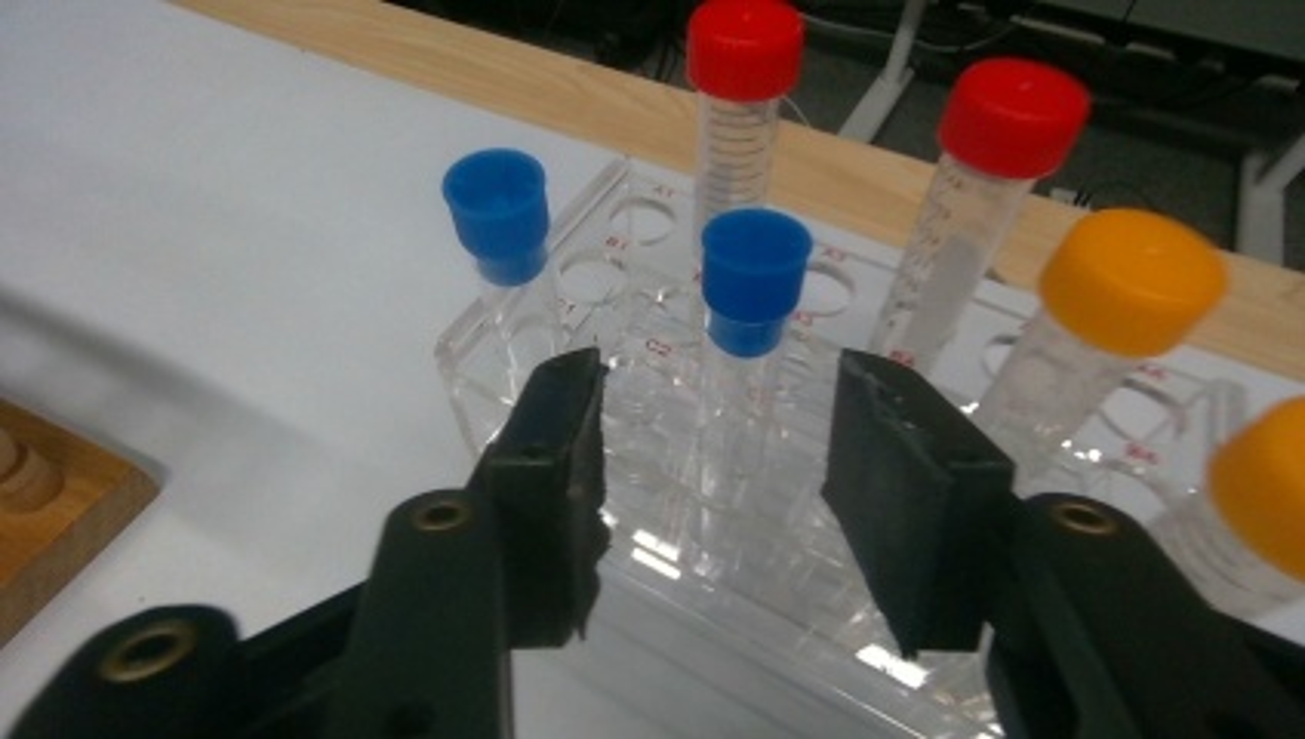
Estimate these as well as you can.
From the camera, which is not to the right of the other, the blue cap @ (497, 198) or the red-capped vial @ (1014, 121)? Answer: the blue cap
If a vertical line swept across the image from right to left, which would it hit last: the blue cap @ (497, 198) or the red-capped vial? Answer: the blue cap
